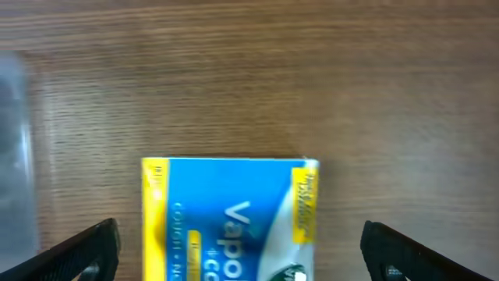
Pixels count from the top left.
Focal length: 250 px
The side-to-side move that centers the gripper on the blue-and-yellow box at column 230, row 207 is 0.7 centimeters left.
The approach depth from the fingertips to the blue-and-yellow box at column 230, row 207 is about 1.9 centimeters.
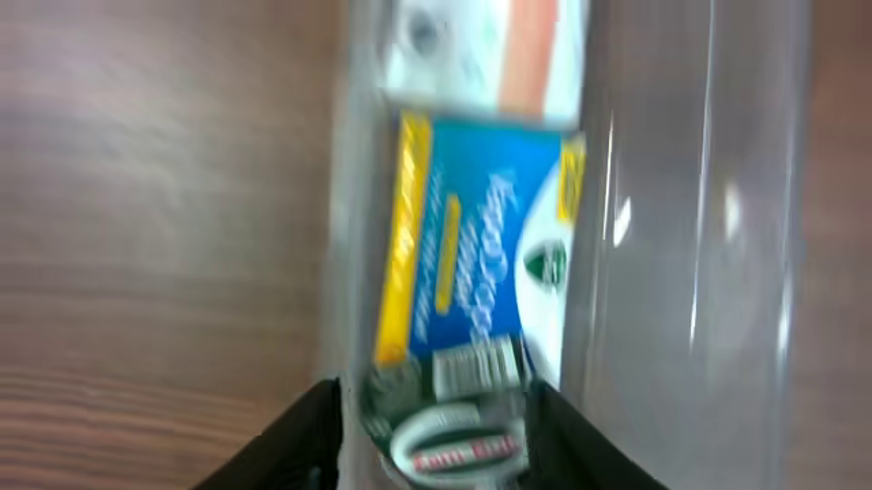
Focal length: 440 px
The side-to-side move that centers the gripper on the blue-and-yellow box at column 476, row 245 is 1.6 centimeters right.
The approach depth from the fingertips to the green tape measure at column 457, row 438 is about 4.0 centimeters.
